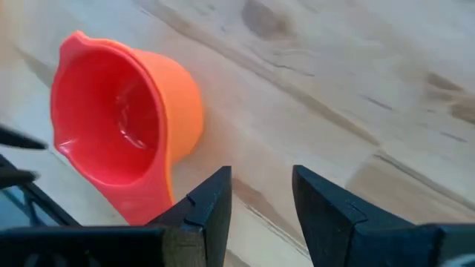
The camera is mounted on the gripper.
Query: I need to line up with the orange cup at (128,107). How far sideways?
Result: 9.6 centimeters left
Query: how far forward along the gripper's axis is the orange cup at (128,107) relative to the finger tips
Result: roughly 7.7 centimeters
